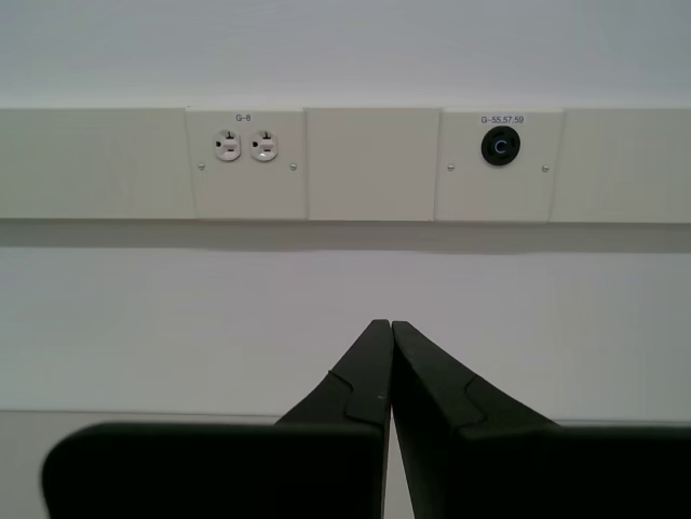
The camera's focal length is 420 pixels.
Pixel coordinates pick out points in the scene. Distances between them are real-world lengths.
Between pixel (134, 120) and pixel (576, 306), what's the distance? Reply in plain English. Straight-line distance, pixel (134, 120) to pixel (576, 306): 22.0in.
does pixel (278, 250) exceed 30in in distance from the camera
Yes or no? No.
how far is it pixel (278, 250) to pixel (406, 178)
Reply in plain English. From pixel (278, 250) to pixel (406, 178) it is 6.9in.
Estimate the camera's range to pixel (576, 306). Reply in plain English. From the lens, pixel (576, 306) is about 21.5in away.
Distance between pixel (172, 237) and pixel (231, 343) please
Reply in plain English. Pixel (231, 343) lies at a distance from pixel (172, 237) of about 6.1in.
From the camera's viewpoint, is pixel (170, 241) closer in than pixel (134, 120)? Yes or no? No.
What's the camera's distance to pixel (172, 237)? Reply in plain English. From the lens, pixel (172, 237) is about 19.7in away.
